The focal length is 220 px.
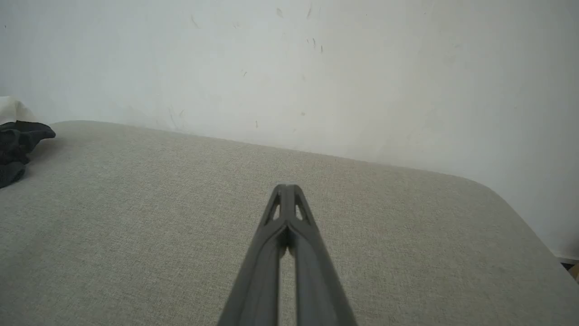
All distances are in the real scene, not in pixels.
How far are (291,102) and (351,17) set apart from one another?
0.219 m

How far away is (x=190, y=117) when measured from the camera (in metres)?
0.650

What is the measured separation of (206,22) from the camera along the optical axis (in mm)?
507

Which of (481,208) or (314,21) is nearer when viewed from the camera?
(481,208)

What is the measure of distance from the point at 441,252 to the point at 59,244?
46.2cm

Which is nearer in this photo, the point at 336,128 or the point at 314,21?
the point at 314,21

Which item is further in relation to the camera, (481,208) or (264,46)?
(264,46)

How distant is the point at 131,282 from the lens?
222mm

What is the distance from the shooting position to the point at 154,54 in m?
0.572

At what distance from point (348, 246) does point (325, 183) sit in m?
0.128

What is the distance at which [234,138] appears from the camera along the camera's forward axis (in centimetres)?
65.6

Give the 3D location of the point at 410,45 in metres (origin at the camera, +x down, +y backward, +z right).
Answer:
(-0.235, -0.448, 0.253)

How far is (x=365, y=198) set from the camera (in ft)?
1.172

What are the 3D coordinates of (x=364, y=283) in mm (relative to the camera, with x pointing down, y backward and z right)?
(131, -237, 84)

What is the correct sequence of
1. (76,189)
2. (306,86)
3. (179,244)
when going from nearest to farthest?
(179,244)
(76,189)
(306,86)

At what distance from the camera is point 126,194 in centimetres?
31.5

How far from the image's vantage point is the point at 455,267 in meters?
0.264

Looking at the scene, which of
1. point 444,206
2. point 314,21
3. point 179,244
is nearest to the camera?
point 179,244

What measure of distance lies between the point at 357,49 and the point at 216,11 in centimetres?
31.9

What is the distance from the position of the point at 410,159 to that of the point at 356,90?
0.234m

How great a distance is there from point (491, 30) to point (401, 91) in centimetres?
18.7

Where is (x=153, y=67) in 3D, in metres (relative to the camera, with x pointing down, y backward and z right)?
(-0.251, -0.592, -0.353)

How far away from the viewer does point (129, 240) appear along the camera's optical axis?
257 millimetres
